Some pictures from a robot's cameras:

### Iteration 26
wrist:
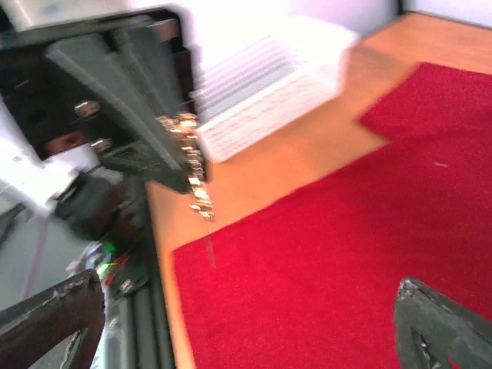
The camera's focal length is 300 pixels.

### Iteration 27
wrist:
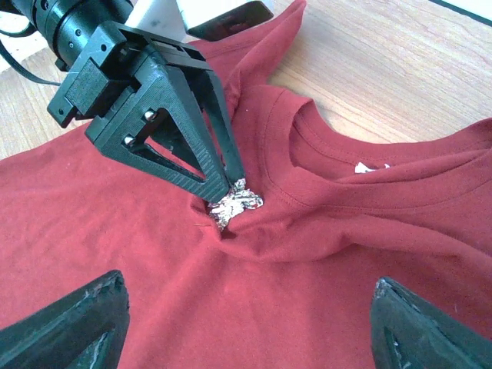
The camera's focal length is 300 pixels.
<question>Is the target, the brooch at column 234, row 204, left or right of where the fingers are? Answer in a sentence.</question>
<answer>The brooch at column 234, row 204 lies to the gripper's left.</answer>
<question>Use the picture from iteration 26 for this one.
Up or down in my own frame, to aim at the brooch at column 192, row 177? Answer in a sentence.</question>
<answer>Judging by the wrist camera, the tool tip reaches alignment with the brooch at column 192, row 177 by moving up.</answer>
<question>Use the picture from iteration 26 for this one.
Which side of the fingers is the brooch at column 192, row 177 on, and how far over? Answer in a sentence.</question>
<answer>Relative to the jaws, the side-to-side position of the brooch at column 192, row 177 is 21 mm to the left.</answer>
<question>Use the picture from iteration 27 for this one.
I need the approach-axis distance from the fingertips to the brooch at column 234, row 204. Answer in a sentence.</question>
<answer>The forward offset of the brooch at column 234, row 204 from the gripper's fingertips along the tool axis is 104 mm.</answer>
